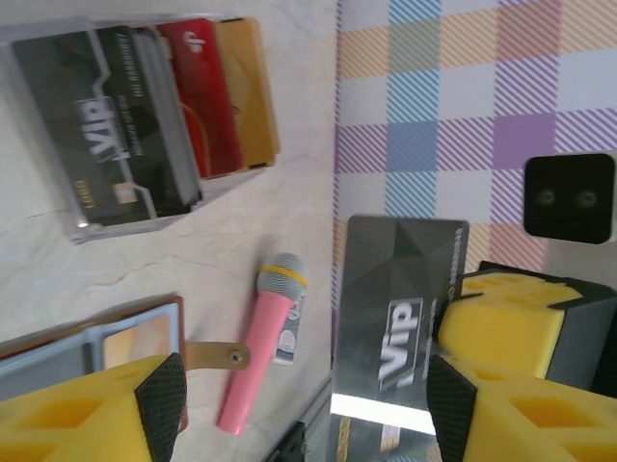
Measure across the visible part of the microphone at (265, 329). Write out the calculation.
Physical size ~ 17.4 cm
Endpoints: (232, 432), (291, 254)
Size in the image = sqrt((291 - 232)**2 + (432 - 254)**2) = 188 px
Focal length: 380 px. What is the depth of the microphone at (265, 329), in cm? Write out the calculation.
Depth = focal length * physical size / size in the image = 380 * 17.4 / 188 = 35.2 cm
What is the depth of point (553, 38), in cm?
57.9
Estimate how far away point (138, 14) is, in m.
0.242
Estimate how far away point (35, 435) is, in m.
0.057
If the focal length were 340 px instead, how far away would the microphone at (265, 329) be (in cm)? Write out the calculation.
Depth = focal length * physical size / size in the image = 340 * 17.4 / 188 = 31.5 cm
